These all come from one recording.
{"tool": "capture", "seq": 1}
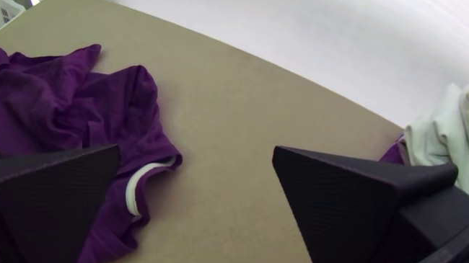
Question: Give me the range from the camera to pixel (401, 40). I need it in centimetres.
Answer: about 35.4 cm

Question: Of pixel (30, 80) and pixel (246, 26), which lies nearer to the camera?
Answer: pixel (30, 80)

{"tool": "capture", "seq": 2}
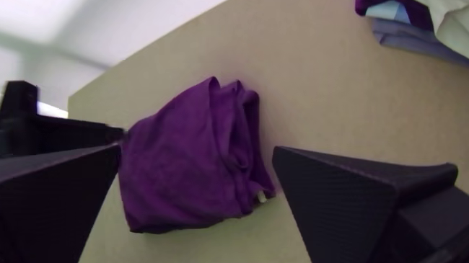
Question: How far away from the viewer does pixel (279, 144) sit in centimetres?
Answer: about 30.9 cm

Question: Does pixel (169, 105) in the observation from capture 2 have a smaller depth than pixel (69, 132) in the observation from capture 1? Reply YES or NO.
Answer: NO

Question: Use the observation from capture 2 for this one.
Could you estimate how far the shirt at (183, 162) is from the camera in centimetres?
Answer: about 32.6 cm

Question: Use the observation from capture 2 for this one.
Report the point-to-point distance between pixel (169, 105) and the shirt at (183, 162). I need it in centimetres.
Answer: about 9.0 cm

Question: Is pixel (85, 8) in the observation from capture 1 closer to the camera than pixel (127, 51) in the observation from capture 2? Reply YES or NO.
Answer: YES

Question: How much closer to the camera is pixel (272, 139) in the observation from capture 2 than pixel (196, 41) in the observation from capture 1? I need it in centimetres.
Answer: 11.3 cm

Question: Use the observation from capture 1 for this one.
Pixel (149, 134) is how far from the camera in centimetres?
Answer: about 28.9 cm

